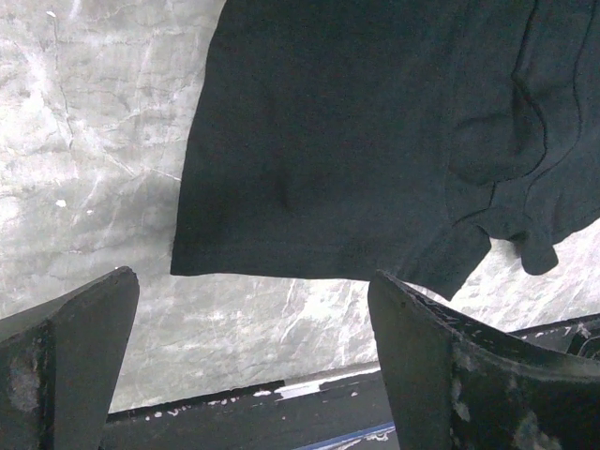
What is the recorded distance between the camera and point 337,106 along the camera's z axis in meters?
0.192

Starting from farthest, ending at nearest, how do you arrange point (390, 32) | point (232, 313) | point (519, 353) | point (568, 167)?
1. point (568, 167)
2. point (232, 313)
3. point (390, 32)
4. point (519, 353)

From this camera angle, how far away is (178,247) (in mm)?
180

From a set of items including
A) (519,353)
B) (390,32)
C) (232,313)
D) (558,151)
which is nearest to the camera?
(519,353)

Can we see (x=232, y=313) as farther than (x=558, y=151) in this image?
No

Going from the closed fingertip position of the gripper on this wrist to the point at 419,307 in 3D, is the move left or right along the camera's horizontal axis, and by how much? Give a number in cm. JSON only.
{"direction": "right", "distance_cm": 4.8}

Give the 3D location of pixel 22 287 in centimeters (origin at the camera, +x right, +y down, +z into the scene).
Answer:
(-11.6, 2.6, 15.9)

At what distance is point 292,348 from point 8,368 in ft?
0.607

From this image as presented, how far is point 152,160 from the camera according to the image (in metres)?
0.164

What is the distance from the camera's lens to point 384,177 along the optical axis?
0.724ft

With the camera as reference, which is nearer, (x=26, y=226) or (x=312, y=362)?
(x=26, y=226)

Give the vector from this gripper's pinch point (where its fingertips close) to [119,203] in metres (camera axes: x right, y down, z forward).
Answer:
(-0.058, -0.027, 0.016)

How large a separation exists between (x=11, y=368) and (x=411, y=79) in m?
0.198

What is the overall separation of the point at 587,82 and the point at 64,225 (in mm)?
305

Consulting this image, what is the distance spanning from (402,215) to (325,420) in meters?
0.156

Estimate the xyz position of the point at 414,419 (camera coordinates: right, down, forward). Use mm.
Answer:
(29, 49, 104)

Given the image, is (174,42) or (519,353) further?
(174,42)

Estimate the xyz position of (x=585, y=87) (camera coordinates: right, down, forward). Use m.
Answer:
(0.176, -0.085, 0.264)

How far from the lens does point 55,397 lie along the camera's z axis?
87 mm

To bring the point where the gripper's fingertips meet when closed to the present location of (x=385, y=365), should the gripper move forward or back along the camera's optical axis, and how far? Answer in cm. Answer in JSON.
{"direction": "back", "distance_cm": 2.0}

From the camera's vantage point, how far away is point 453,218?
25.9cm

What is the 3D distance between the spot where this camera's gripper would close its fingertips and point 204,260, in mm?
49

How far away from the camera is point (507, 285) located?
317mm

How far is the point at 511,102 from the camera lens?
235 millimetres

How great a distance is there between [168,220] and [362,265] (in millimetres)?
116

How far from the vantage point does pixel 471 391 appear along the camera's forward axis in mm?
76

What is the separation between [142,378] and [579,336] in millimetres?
395
